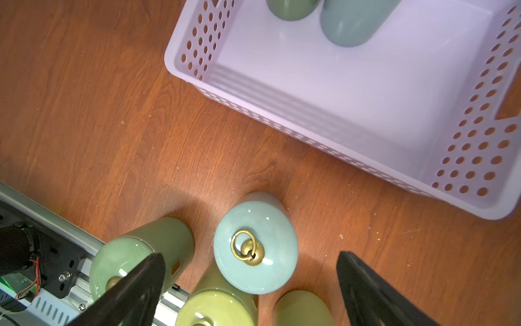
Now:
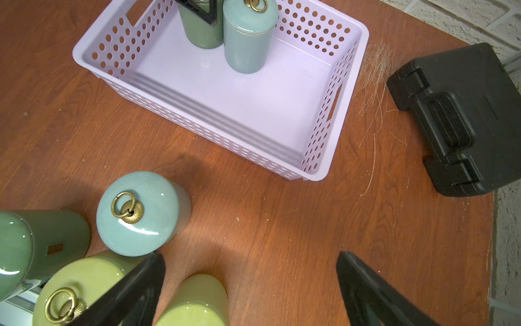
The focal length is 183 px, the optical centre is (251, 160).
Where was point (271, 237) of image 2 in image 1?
[383, 260]
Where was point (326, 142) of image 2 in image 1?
[508, 160]
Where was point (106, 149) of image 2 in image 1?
[197, 156]
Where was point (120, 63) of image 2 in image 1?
[203, 59]
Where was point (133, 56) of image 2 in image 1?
[214, 46]
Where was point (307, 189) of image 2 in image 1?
[436, 205]
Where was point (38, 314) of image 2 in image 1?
out of view
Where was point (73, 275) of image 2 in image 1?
[203, 310]
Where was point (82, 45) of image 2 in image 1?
[173, 49]
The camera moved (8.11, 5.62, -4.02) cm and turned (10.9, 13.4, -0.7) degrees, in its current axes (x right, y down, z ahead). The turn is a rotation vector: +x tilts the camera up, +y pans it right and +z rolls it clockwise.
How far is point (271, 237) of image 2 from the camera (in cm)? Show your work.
Same point in image 1: (383, 260)
Lens distortion: small, but non-square pixels can throw off triangulation
Depth by eye ≈ 27.9 cm
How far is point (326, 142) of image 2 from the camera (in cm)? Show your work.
Same point in image 1: (508, 160)
Lens distortion: small
With the camera's turn undone = (508, 160) rotated by (-10.9, -13.4, 0.7) degrees = (414, 194)
Shift in x = 414 - 326 = 88 px
Pixels from centre = 414 - 251 = 163 px
Depth = (focal length · move right - pixels from centre · move ahead) / shift = (183 · 8.11 - 163 · (-4.02)) / 88 = (1484.13 - (-655.26)) / 88 = 2139.39 / 88 = 24.3 cm
